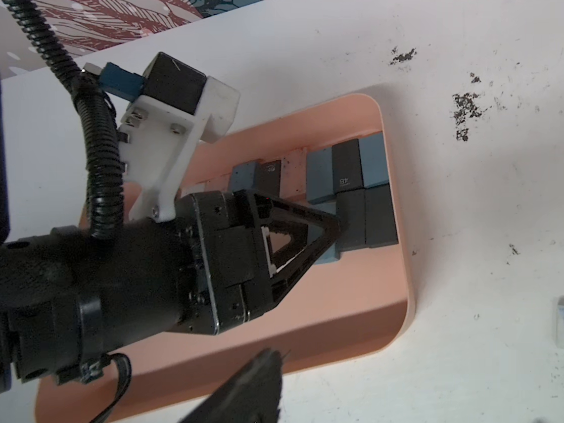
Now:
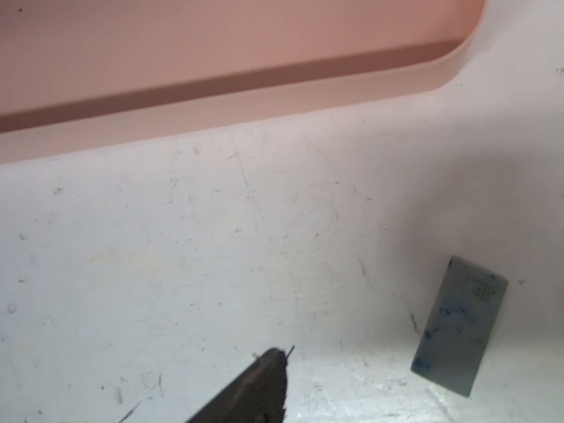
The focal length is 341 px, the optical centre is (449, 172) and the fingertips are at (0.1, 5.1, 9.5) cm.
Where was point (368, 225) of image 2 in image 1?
out of view
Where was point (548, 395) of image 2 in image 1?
out of view
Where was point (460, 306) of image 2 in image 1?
out of view
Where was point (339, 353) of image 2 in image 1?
out of view
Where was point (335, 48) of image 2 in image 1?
[339, 312]
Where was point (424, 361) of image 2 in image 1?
out of view
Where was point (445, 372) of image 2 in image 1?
out of view
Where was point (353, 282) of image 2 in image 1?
out of view
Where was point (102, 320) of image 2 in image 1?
out of view
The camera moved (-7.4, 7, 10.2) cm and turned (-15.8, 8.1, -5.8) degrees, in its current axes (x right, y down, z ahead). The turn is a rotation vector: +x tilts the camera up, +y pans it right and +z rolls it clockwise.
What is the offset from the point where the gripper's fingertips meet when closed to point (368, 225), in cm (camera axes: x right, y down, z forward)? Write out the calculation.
Same point in image 1: out of view, so can't triangulate
Depth ≈ 14.9 cm
Right of the camera = (x - centre x) × depth / focal length = (368 - 449) × 14.9 / 341 = -3.5 cm
Down from the camera = (y - centre y) × depth / focal length = (225 - 172) × 14.9 / 341 = 2.3 cm
From the fingertips = (right, down, depth) - fingertips = (-3.5, 2.3, 14.9) - (0.1, 5.1, 9.5) = (-3.6, -2.8, 5.4) cm
Would the fingertips close on that exact spot? no
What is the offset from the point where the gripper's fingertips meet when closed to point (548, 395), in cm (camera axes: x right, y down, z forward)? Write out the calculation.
Same point in image 1: out of view, so can't triangulate
Depth ≈ 14.0 cm
Right of the camera ≈ 4.1 cm
Down from the camera ≈ 8.5 cm
From the fingertips = (right, down, depth) - fingertips = (4.1, 8.5, 14.0) - (0.1, 5.1, 9.5) = (4.0, 3.4, 4.5) cm
Would the fingertips close on that exact spot? no
